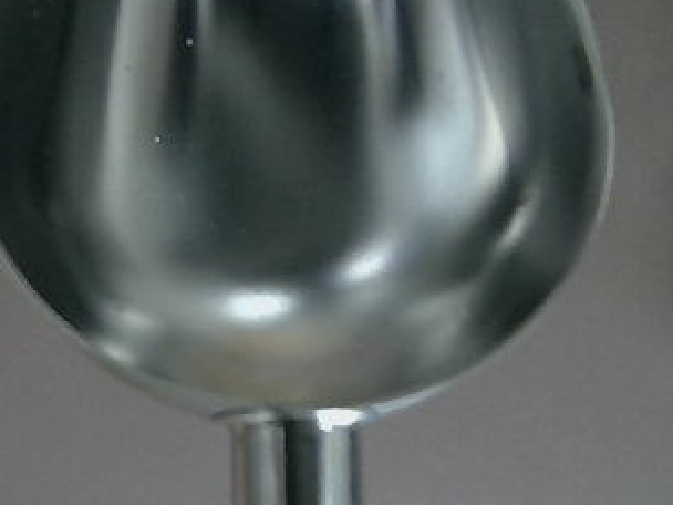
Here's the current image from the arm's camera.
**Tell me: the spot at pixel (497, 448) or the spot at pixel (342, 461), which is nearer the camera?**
The spot at pixel (342, 461).

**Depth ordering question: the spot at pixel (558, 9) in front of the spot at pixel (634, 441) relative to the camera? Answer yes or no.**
Yes.

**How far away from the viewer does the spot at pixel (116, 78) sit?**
0.117 m.

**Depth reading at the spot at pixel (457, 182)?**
0.126 m.

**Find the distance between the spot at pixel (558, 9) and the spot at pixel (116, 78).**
0.059 m.

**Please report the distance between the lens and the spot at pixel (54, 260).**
0.122 m.

